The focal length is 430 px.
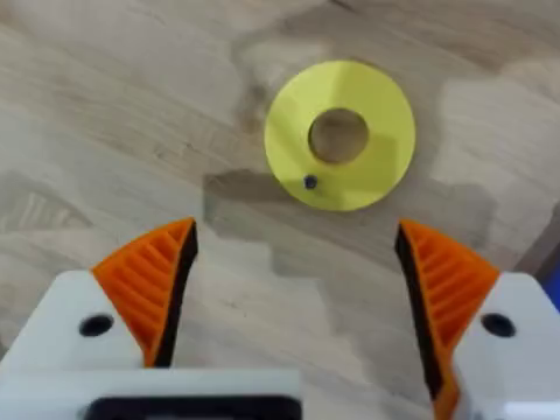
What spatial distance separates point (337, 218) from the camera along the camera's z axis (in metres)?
0.285

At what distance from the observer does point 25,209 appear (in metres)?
0.304

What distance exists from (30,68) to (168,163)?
4.07 inches

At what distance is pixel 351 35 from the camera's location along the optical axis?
24.7 centimetres

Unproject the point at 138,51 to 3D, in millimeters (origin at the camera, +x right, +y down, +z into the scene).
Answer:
(-87, -97, 261)

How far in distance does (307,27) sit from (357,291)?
0.177 meters

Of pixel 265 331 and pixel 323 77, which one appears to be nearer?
pixel 323 77

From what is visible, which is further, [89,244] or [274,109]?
[89,244]

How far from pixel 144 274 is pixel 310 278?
0.137 meters

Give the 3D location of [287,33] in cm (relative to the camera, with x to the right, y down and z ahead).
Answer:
(0.4, -10.4, 24.9)

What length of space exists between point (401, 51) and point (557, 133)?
0.107 m

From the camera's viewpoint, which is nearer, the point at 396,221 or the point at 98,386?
the point at 98,386

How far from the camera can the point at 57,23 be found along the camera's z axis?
0.852 feet

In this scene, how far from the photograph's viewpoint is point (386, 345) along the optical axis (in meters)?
0.313

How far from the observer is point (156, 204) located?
0.962 feet

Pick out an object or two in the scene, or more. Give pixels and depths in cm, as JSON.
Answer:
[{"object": "tiny dark screw", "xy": [310, 182], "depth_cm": 26.1}, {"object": "yellow plastic disc", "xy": [341, 133], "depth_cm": 26.3}]

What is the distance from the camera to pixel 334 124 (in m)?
0.261

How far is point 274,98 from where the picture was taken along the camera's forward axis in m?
0.263
